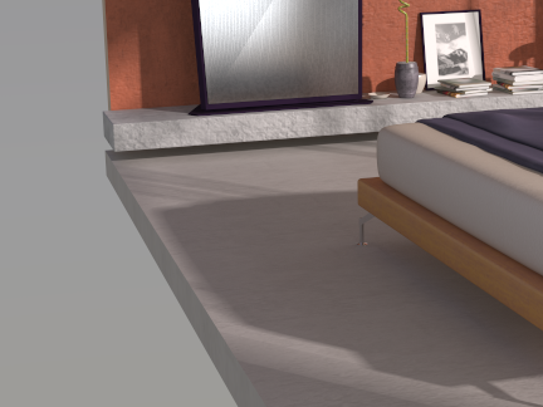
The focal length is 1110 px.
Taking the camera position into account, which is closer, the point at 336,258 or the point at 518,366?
the point at 518,366

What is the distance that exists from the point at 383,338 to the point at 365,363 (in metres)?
0.24

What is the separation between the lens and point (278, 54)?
723 centimetres

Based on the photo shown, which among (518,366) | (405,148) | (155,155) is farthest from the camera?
(155,155)

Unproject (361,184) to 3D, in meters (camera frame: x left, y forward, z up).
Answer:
(-0.40, 5.02, 0.09)

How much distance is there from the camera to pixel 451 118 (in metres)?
4.96

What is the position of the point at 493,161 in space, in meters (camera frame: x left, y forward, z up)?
(-0.81, 4.10, 0.16)

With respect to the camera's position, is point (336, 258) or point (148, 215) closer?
point (336, 258)

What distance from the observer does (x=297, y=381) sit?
361 centimetres

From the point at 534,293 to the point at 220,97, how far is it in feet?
13.0

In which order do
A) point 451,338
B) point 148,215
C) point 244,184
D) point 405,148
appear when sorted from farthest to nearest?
1. point 244,184
2. point 148,215
3. point 405,148
4. point 451,338

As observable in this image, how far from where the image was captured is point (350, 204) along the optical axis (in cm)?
589

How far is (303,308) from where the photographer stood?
4.30m

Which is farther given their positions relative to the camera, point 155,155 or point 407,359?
point 155,155

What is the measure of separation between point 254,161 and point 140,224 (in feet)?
4.07

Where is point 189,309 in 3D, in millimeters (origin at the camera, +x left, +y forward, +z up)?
(345, 4681, -443)

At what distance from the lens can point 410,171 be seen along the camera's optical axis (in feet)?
14.9

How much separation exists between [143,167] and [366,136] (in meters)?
1.69

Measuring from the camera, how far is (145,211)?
19.2 feet

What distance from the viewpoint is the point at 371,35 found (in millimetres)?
7853

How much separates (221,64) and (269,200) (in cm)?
146

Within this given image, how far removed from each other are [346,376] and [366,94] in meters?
4.43

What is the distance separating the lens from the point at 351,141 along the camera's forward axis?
7614 mm
